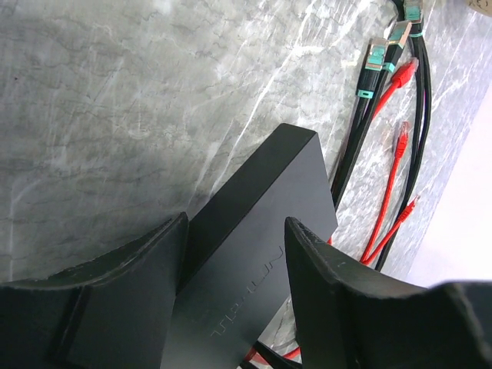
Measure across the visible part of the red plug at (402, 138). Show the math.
Actual size ≈ 4.4 cm
Opposite edges: (398, 159), (407, 121)
Size in the image = √((407 − 398)² + (159 − 121)²) = 39 px
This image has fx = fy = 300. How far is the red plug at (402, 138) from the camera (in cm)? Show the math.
Distance from the camera = focal length × actual size / size in the image = 300 × 4.4 / 39 = 33.8 cm
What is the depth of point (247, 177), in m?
0.164
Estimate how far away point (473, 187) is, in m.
0.713
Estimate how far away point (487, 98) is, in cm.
70.5
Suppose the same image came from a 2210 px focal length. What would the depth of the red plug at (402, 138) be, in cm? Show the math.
Distance from the camera = focal length × actual size / size in the image = 2210 × 4.4 / 39 = 249.3 cm
